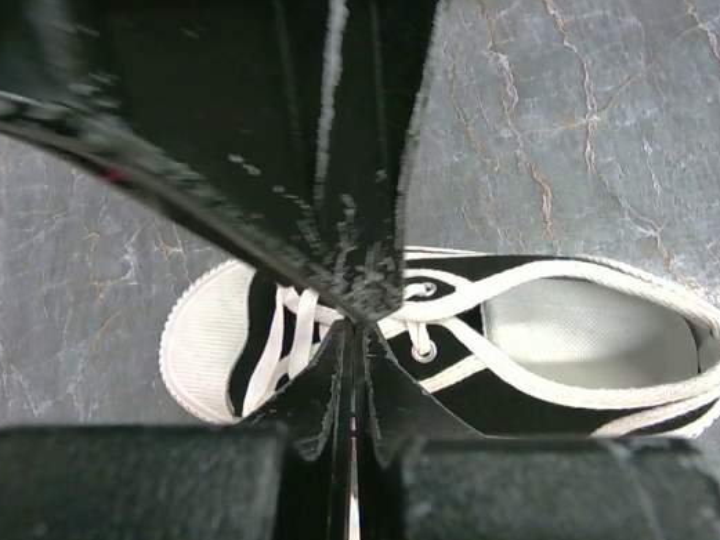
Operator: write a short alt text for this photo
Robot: a gripper hovers over a black and white lace-up sneaker on a grey marbled surface.
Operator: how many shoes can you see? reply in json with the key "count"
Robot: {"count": 1}
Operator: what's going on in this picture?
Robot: dark gripper fingers are reaching down over the laces of a black and white sneaker lying on a grey, veined surface.
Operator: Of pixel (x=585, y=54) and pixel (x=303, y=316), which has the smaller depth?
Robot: Pixel (x=303, y=316)
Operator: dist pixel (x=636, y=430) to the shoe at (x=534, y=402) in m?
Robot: Approx. 0.036 metres
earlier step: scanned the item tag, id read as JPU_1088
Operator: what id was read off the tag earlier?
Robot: it was JPU_1088
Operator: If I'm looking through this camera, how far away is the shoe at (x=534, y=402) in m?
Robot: Approx. 0.185 metres
